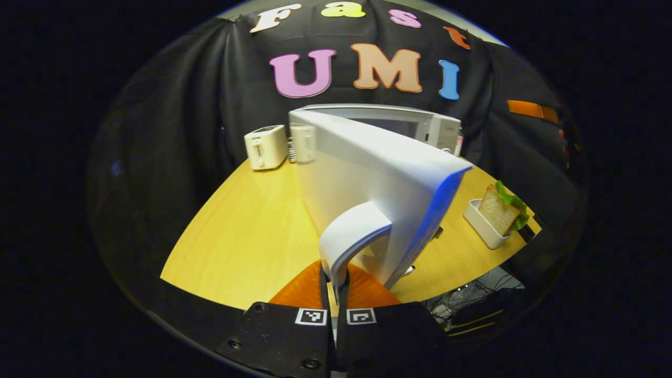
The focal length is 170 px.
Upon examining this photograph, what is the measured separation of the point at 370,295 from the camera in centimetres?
8.6

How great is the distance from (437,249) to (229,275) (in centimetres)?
39.1

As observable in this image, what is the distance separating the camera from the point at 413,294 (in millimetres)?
194

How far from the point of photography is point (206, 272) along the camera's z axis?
21.2cm

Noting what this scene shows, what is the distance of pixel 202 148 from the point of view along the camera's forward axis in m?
0.557

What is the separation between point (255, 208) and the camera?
15.34 inches

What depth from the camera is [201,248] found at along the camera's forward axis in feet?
0.855

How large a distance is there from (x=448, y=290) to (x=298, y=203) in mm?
385

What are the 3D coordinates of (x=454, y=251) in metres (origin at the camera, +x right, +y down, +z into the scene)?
(0.234, 0.132, 0.254)

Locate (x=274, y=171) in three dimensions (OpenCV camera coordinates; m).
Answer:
(-0.222, -0.086, 0.570)

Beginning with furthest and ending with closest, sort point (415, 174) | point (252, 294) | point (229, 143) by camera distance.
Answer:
point (229, 143)
point (252, 294)
point (415, 174)

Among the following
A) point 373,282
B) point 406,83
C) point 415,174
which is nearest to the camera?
point 415,174

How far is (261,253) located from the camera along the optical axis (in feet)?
0.896

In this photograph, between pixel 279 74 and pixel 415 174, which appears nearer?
pixel 415 174

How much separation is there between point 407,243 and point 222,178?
0.904 metres

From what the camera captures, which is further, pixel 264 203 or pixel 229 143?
pixel 229 143

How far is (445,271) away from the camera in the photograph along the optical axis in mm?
218

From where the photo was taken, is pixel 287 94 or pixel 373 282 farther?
pixel 287 94

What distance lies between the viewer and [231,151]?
2.406 ft

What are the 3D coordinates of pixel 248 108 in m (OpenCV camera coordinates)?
(-0.431, -0.465, 0.638)

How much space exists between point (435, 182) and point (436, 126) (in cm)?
37.3

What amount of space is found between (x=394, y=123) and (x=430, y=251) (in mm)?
318
